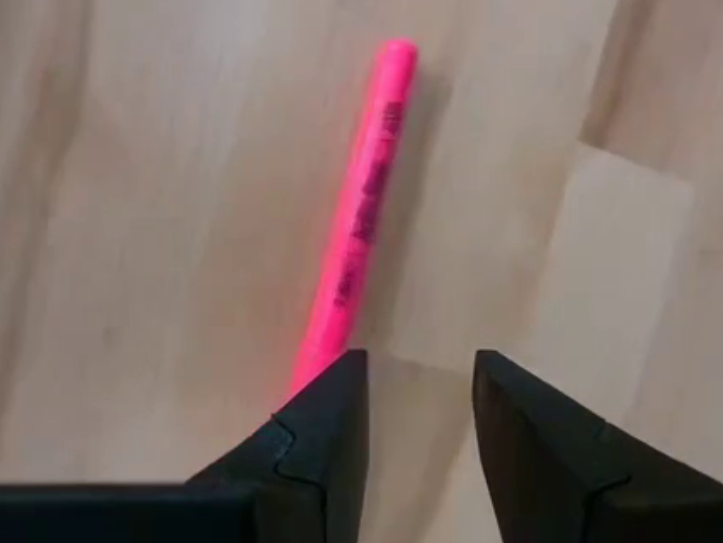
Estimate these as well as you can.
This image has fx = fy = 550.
How far away does the highlighter at pixel [356, 217] sit from the point where this was shot, in centimetres? Round it. Digits only.
14
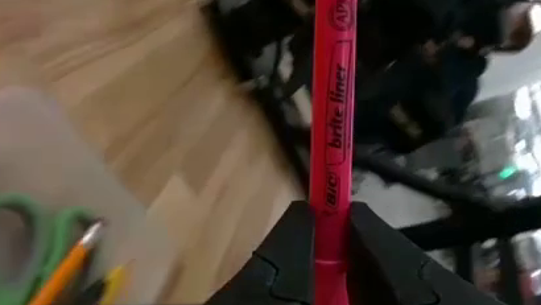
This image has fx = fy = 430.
How far away does the pink highlighter at pixel [333, 108] sit from the point where this was shot, in centimetres? Round it. Digits only.
9
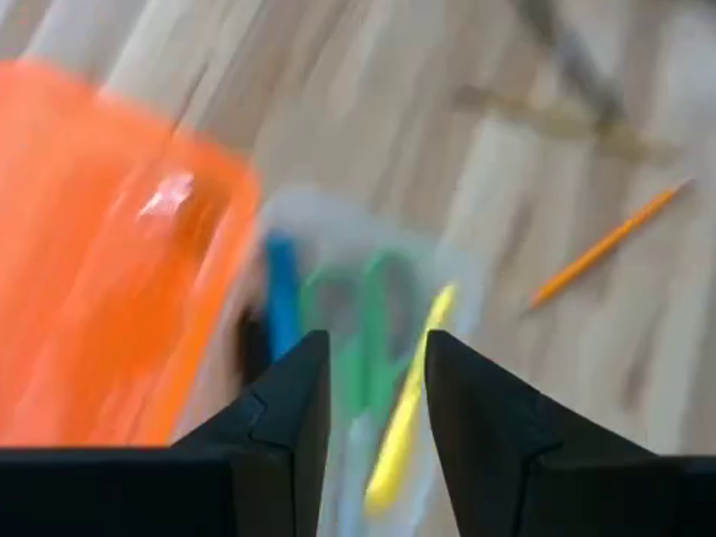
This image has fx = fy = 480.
How far away does the blue pen at pixel [282, 284] sit from the point where this was shot, in centimetres? Round it. Digits only.
27
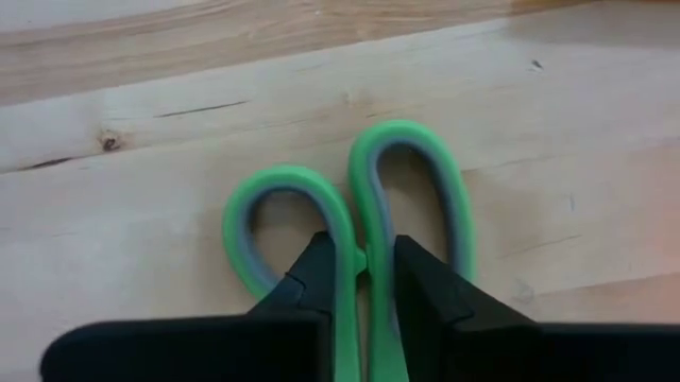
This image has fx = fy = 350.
How far away does the scissors at pixel [373, 236] sit from the point where this was shot, in centimetres? Round it. Digits only.
10
